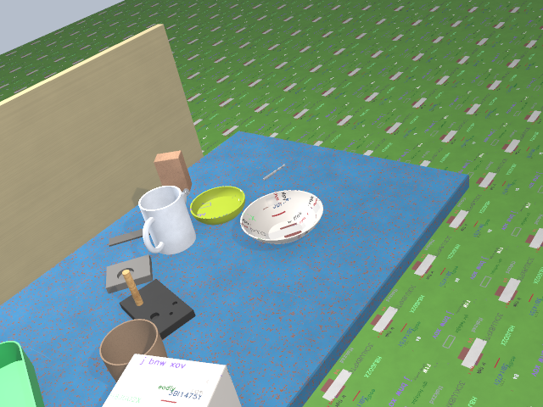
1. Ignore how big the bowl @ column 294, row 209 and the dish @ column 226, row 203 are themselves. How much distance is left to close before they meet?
36 millimetres.
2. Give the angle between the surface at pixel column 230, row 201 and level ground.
0°.
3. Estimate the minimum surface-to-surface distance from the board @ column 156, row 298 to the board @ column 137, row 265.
17 millimetres.
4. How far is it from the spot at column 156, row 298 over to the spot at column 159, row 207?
195 millimetres.
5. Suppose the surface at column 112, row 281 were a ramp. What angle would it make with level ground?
1°.
